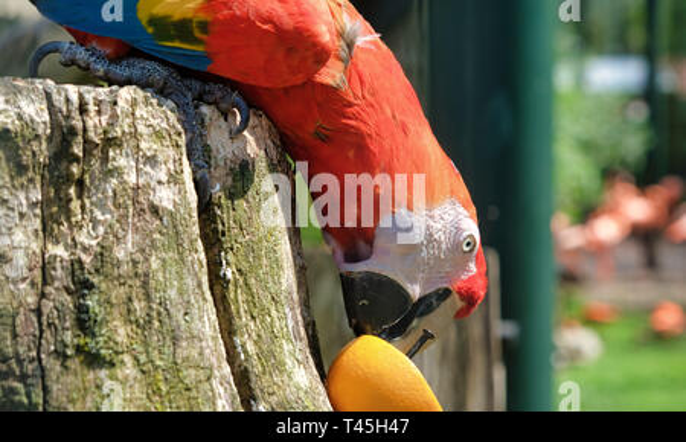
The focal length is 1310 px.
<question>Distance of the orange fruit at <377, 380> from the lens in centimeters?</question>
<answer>75.6</answer>
